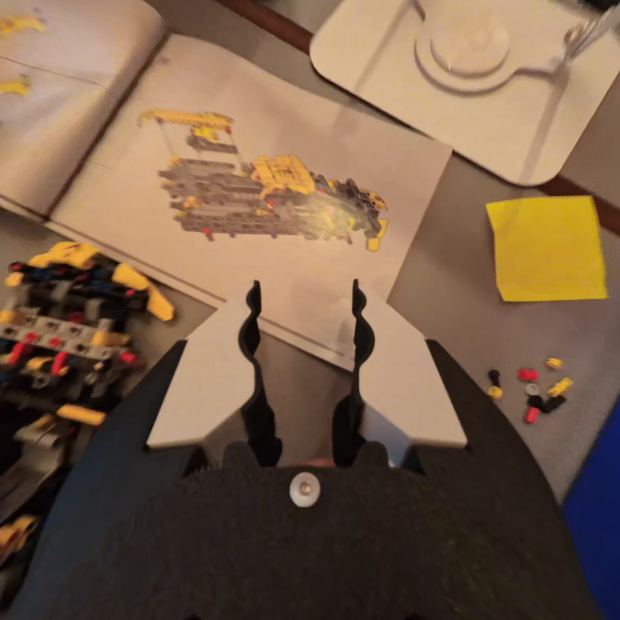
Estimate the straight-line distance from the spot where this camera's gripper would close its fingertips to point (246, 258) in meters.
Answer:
0.067

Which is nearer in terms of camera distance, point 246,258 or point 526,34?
point 246,258

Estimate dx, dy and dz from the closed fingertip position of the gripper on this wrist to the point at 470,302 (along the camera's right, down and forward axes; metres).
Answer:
(0.118, 0.009, 0.037)

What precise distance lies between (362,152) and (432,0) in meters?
0.151

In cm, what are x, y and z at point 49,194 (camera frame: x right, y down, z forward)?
(-19.0, -8.4, 18.9)

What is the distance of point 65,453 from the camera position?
0.537ft

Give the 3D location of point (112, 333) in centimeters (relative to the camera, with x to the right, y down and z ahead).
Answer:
(-13.0, 1.5, 17.0)

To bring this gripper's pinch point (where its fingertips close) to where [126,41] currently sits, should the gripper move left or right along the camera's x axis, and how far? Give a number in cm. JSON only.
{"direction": "left", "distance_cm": 14.5}

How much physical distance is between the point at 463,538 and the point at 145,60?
33.9 cm

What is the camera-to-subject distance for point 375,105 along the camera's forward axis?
21.1cm

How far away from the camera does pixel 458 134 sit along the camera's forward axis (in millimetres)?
206

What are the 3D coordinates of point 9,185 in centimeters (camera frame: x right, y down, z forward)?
(-20.4, -8.4, 17.6)

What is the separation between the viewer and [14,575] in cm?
13.8

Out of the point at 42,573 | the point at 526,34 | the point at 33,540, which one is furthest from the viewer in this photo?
the point at 526,34

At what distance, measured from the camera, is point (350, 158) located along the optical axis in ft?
0.675

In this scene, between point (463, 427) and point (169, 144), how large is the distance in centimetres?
25.9

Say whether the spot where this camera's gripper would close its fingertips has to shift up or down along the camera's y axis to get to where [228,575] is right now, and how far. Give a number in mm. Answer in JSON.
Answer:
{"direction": "down", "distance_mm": 56}

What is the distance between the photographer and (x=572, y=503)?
16.2 centimetres

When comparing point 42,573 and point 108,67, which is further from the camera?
point 108,67

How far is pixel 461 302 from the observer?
0.620 ft

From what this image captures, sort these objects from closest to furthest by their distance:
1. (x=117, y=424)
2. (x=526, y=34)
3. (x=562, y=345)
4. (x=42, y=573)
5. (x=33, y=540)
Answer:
1. (x=42, y=573)
2. (x=117, y=424)
3. (x=33, y=540)
4. (x=562, y=345)
5. (x=526, y=34)

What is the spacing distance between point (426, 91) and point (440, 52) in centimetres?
3.0

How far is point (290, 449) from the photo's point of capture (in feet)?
0.575

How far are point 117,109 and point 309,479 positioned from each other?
294mm

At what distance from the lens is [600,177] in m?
0.202

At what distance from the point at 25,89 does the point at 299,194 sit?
23.4 centimetres

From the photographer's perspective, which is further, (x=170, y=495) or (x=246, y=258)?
(x=246, y=258)
